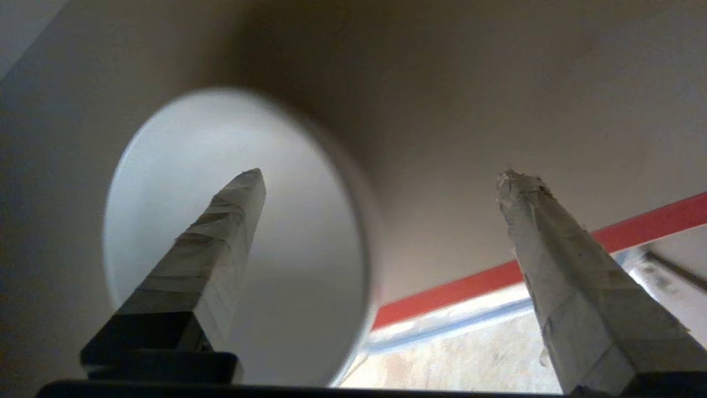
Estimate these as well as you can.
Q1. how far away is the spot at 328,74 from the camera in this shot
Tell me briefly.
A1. 17.9 cm, roughly.

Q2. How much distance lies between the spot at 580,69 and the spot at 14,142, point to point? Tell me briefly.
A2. About 39.3 cm apart.

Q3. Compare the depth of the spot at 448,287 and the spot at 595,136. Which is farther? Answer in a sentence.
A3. The spot at 448,287 lies farther out.

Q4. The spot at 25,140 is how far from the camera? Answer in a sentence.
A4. The spot at 25,140 sits about 27.8 cm away.

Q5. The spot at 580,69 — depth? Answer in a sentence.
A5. I'd estimate 13.6 cm.

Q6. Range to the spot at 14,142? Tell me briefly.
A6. 28.4 cm, roughly.

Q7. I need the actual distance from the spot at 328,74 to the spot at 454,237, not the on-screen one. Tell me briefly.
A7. Roughly 10.1 cm.

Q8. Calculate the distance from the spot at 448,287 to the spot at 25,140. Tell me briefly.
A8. About 33.8 cm apart.

